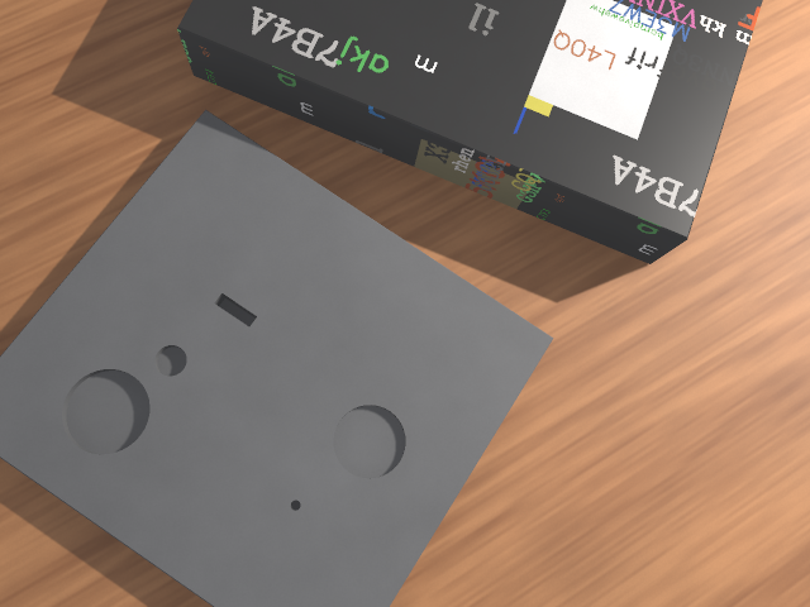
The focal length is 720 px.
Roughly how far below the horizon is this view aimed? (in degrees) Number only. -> 76
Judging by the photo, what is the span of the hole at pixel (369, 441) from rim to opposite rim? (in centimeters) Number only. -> 3
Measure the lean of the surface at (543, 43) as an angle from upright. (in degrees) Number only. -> 90
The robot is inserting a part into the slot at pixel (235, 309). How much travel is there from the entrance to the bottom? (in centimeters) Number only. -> 1
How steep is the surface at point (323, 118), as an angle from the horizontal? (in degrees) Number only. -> 90
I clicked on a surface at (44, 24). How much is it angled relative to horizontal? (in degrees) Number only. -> 0
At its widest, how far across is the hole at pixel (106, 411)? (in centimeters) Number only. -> 4
